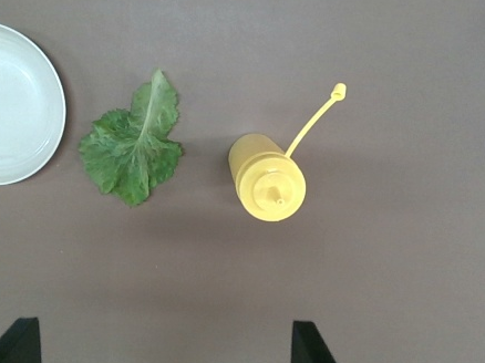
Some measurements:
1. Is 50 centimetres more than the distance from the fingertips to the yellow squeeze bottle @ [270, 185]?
yes
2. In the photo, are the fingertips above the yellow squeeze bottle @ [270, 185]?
no
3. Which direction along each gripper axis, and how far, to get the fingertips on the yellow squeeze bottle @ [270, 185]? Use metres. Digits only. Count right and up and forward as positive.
(0.078, 0.025, 0.226)
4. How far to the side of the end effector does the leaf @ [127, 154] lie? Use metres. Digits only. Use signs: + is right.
-0.074
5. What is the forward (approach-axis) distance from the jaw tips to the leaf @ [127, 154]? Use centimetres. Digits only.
38.2
